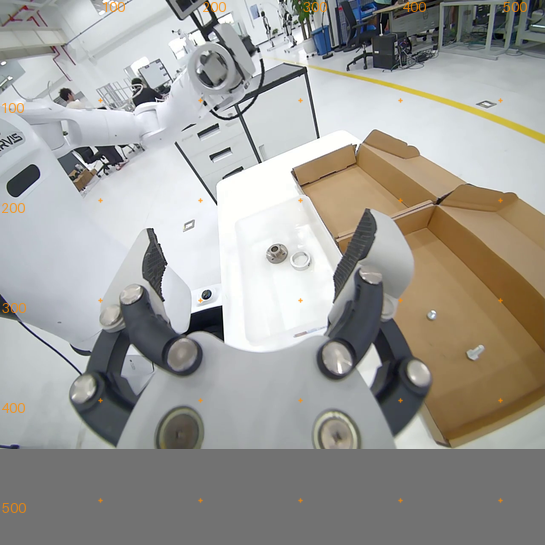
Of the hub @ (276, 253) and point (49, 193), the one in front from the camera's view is point (49, 193).
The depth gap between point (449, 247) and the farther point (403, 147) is 12 in.
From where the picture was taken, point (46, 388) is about 53 in away.
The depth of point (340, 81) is 128 in.
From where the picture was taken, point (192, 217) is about 80 in away.
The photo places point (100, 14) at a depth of 175 in.
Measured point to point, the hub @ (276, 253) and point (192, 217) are 66 in apart.
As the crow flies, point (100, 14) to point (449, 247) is 301 in.
